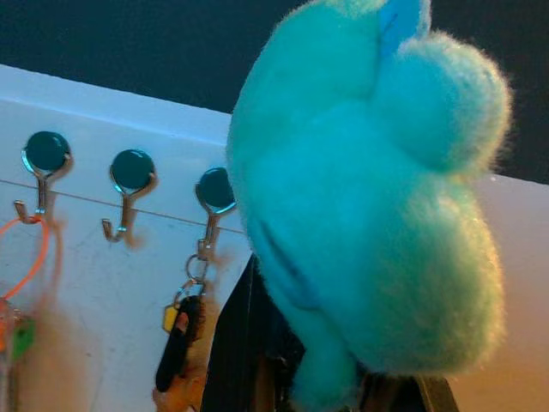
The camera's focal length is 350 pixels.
- I need to know which is nearer the camera, the charm located at (361, 215) or the keys located at (182, 340).
- the charm
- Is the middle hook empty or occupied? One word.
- Empty
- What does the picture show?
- A fluffy teal plush item is up close in front of a white surface with three hooks, two of which have things hanging from them.
- distance from camera to the spot at pixel (176, 243)? No need to be exact.
- around 7 in
- the depth at the spot at pixel (88, 235)? No need to be exact.
- around 7 in
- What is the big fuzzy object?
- A fluffy plush item
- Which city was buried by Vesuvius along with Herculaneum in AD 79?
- Pompeii was buried by the eruption of Vesuvius in AD 79.
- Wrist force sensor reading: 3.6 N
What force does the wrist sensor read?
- The wrist sensor reads 3.6 N.
